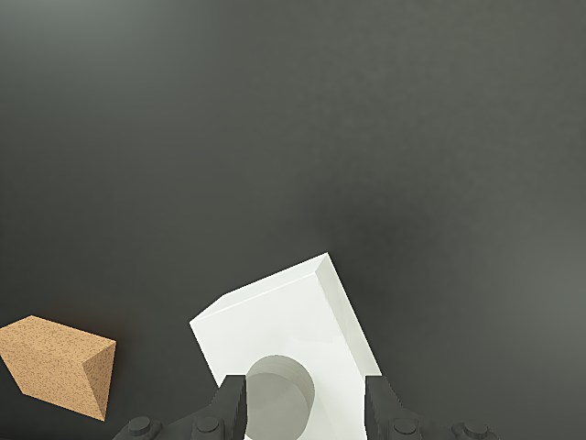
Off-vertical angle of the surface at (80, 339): 0 degrees
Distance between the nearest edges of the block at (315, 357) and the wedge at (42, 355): 62 mm
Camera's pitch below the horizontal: 77 degrees
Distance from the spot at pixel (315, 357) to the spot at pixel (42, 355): 127 mm
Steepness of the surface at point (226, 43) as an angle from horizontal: 0 degrees
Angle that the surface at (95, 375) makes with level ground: 90 degrees
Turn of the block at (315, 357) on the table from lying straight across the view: 65 degrees
